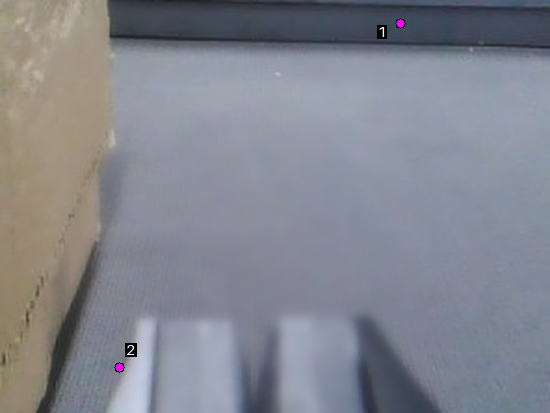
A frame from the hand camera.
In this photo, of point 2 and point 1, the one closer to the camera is point 2.
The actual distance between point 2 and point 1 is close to 23.6 in.
